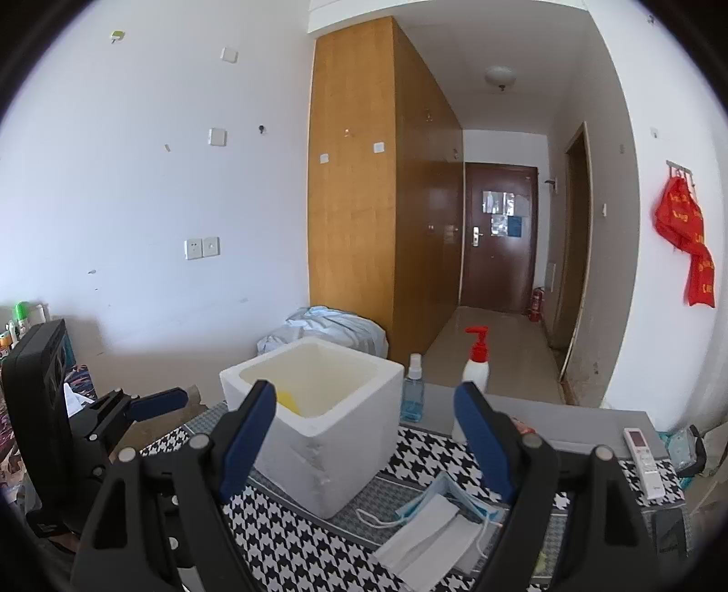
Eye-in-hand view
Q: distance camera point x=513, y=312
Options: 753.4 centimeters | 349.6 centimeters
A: 349.6 centimeters
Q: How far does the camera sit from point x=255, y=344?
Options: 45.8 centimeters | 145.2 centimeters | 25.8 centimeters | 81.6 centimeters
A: 145.2 centimeters
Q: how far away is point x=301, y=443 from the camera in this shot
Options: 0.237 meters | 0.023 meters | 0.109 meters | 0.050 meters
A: 0.237 meters
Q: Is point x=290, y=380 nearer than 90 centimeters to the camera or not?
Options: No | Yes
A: Yes
